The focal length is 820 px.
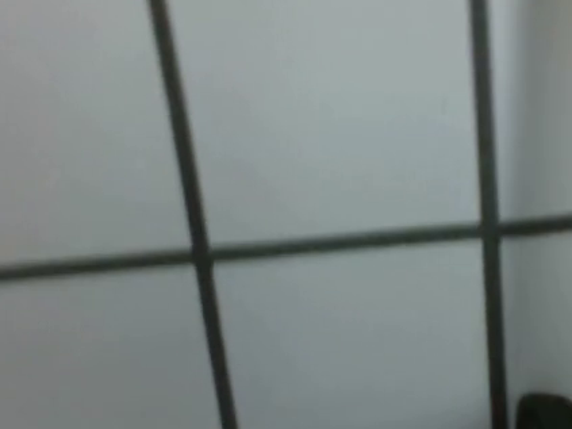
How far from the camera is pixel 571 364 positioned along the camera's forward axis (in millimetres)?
117

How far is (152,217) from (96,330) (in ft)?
0.065

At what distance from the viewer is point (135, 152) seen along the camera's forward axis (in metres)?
0.115

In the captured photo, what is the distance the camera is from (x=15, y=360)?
0.126 m

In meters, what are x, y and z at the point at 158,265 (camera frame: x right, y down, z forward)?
(-0.018, 0.007, 0.119)

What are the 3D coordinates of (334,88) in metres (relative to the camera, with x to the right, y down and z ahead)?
(0.006, -0.017, 0.110)

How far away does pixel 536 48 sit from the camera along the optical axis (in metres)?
0.106

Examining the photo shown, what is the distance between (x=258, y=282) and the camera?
4.65 inches

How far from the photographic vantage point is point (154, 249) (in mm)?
118

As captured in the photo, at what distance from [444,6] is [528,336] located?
0.048 meters

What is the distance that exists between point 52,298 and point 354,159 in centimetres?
4.9

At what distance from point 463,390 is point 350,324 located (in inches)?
0.77

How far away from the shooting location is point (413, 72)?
0.108m

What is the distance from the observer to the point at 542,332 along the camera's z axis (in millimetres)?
116

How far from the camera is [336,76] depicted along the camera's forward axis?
10.9cm

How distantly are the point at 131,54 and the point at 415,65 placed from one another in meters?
0.037

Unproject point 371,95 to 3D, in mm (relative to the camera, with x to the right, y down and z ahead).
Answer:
(11, -16, 109)

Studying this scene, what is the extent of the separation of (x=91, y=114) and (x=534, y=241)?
0.207 ft
